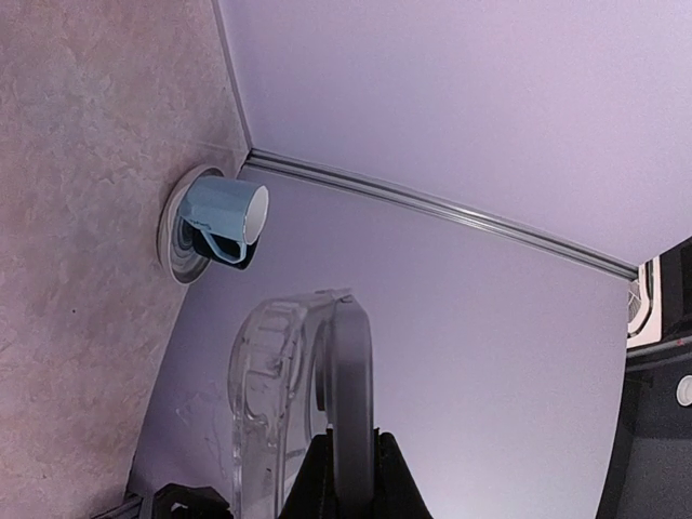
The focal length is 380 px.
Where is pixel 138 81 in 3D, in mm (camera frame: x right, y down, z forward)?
(-219, -187, 330)

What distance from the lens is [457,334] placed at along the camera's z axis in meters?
0.702

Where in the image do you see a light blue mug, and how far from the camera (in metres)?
(224, 212), 0.460 metres

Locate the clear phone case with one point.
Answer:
(265,401)

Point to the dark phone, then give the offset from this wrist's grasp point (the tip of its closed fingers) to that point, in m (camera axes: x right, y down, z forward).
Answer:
[354,369], offset (0.000, -0.030, -0.022)

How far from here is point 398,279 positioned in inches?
28.89

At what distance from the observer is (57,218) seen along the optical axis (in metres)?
0.276

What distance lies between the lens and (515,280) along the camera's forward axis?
0.746 metres

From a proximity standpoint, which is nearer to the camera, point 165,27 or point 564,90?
point 165,27

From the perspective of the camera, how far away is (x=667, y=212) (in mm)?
541

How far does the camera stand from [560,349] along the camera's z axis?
0.699 metres

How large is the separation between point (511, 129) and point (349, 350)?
56.4 centimetres

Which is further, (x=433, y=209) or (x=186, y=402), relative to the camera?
(x=433, y=209)

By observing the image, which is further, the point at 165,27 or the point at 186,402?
the point at 186,402

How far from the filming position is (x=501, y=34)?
0.384 meters

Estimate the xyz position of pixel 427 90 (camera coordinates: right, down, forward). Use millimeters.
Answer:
(116, -247, 510)

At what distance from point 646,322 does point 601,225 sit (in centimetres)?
178.9

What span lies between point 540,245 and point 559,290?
107 mm

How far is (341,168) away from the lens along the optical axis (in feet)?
2.499

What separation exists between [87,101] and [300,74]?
349 millimetres
